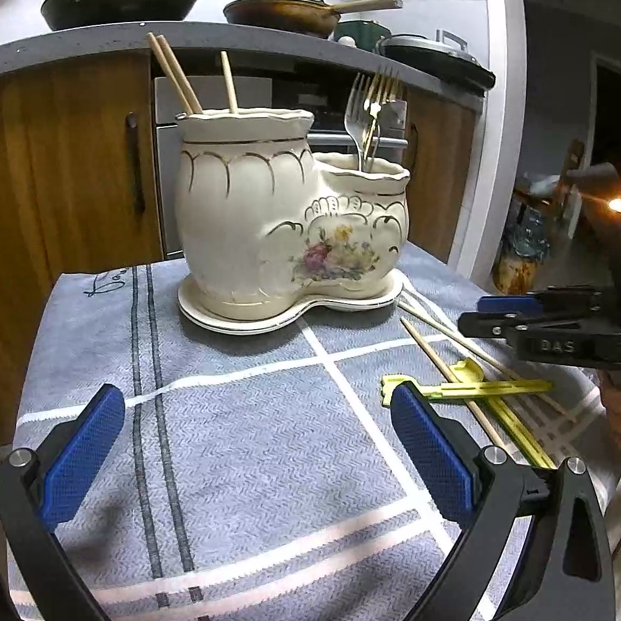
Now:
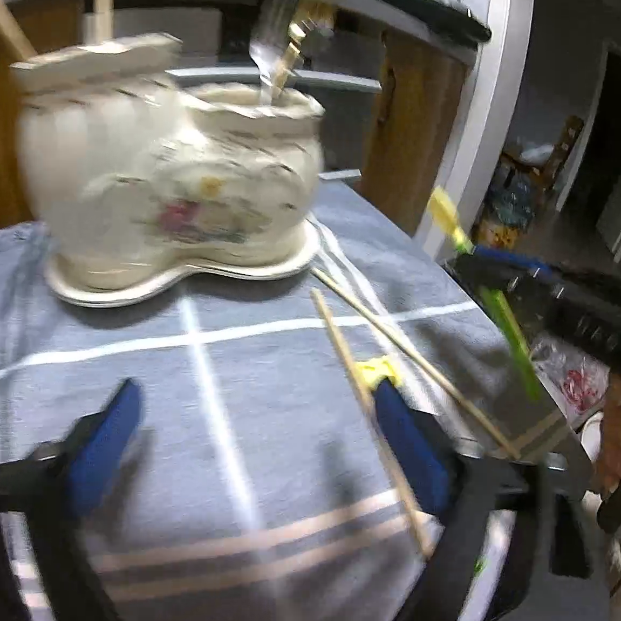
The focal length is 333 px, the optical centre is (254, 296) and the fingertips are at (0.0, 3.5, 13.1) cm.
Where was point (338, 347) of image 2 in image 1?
[432, 358]
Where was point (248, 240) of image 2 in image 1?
[363, 276]
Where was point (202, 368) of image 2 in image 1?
[337, 380]
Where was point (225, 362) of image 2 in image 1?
[354, 374]
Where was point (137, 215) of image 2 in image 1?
[293, 254]
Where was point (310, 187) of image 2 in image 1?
[404, 233]
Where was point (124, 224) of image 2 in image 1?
[283, 261]
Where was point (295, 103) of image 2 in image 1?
[383, 167]
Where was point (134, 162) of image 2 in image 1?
[298, 210]
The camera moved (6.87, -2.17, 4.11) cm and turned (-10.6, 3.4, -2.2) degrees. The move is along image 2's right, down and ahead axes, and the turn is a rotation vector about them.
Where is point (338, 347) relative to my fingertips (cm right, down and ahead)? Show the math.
Match in image 1: (432, 358)
Lens distortion: too large to triangulate
Depth ≈ 19.1 cm
Right of the camera ≈ 4.9 cm
Down from the camera ≈ 3.1 cm
From the fingertips = (right, down, depth) - fingertips = (4.9, 3.1, 19.1) - (0.0, 3.5, 13.1) = (4.9, -0.4, 6.0) cm
Between the fingers? no
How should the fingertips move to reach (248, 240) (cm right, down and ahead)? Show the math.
Match in image 1: (363, 276)
Lens distortion: small
Without the rotation = (363, 276) rotated by (10.6, -3.4, 2.2) degrees = (346, 218)
Shift in x = 346 - 248 = 98 px
Pixels from centre = 346 - 254 = 92 px
Depth = (focal length * move right - pixels from centre * move ahead) / shift = (333 * 6.87 - 92 * 4.11) / 98 = (2287.71 - 378.12) / 98 = 1909.59 / 98 = 19.5 cm
Right of the camera = (x - centre x) * depth / focal length = (248 - 254) * 19.5 / 333 = -0.4 cm
Down from the camera = (y - centre y) * depth / focal length = (240 - 296) * 19.5 / 333 = -3.3 cm
From the fingertips = (right, down, depth) - fingertips = (-0.4, -3.3, 19.5) - (0.0, 3.5, 13.1) = (-0.4, -6.8, 6.4) cm
Between the fingers? no
